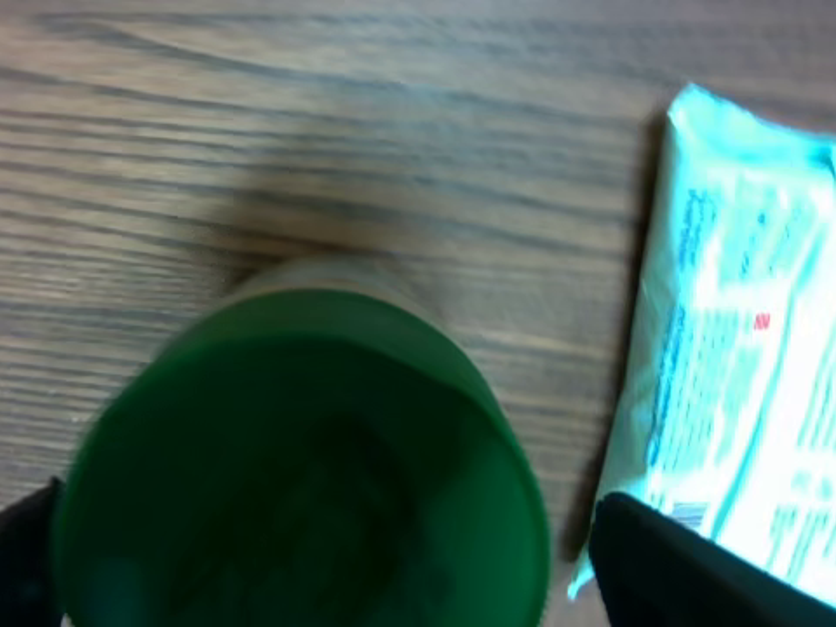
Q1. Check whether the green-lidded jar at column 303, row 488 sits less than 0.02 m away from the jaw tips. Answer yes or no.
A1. no

